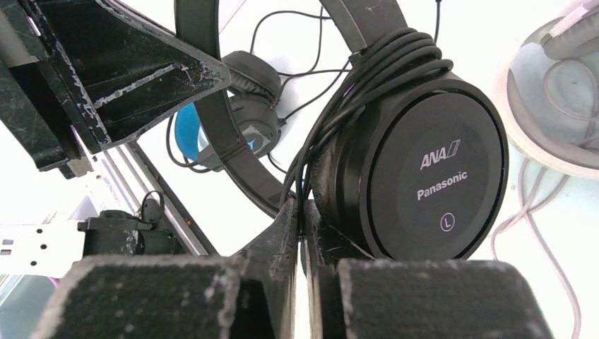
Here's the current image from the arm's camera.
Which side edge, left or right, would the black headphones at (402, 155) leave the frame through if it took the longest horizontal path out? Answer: Left
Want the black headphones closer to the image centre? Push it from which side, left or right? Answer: Right
